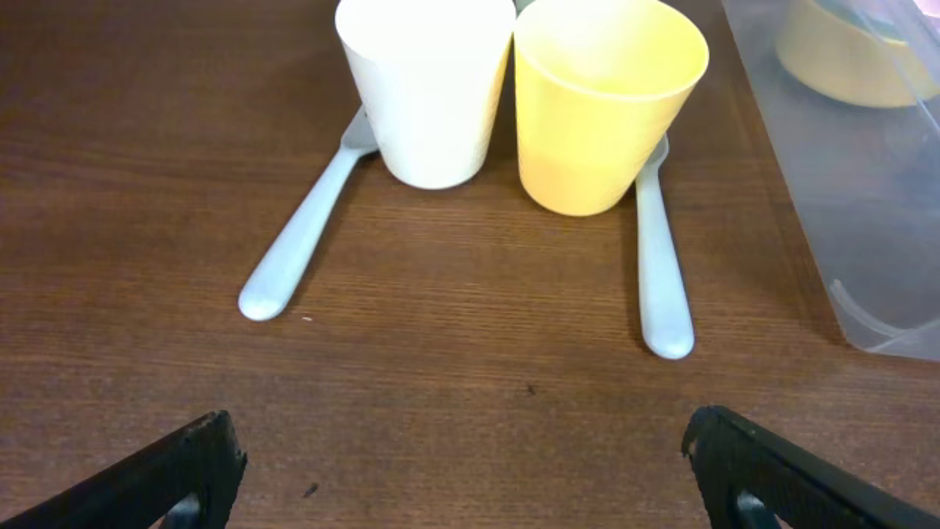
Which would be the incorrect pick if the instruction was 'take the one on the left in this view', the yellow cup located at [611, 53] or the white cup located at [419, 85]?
the yellow cup
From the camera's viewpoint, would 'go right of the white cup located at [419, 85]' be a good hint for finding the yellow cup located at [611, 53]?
yes
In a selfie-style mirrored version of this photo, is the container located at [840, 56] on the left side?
yes
